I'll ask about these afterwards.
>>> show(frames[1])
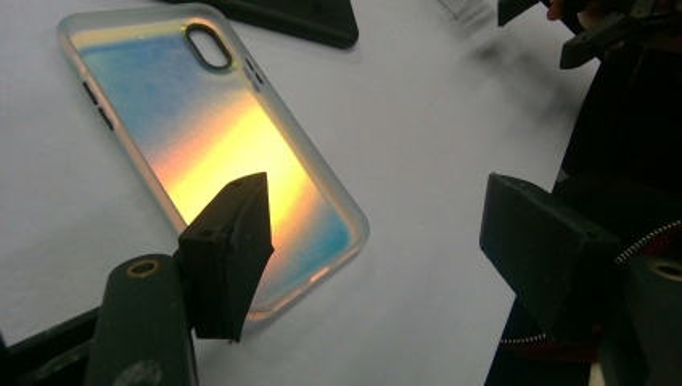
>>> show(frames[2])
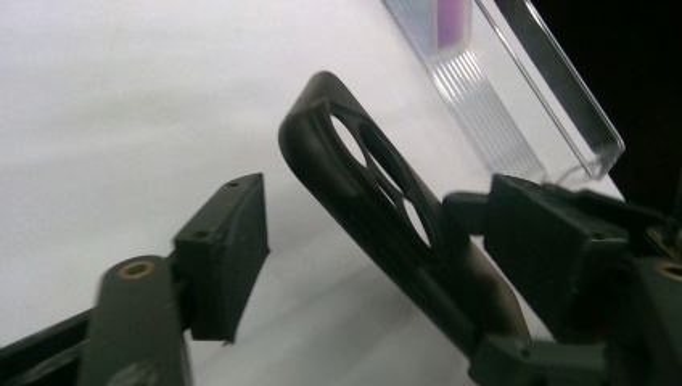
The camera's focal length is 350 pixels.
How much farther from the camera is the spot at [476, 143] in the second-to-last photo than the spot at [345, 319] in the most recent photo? 5.4 cm.
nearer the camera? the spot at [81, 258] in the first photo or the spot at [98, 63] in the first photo The spot at [81, 258] in the first photo.
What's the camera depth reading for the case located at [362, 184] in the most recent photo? 9.8 cm.
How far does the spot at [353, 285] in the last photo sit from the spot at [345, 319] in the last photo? 2.0 cm.
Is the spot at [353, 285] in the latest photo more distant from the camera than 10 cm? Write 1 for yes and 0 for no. 1
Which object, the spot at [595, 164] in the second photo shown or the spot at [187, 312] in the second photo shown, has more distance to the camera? The spot at [595, 164] in the second photo shown.
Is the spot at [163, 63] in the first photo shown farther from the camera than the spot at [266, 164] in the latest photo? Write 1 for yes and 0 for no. 0
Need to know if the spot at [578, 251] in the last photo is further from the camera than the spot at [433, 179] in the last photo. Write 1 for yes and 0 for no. 0
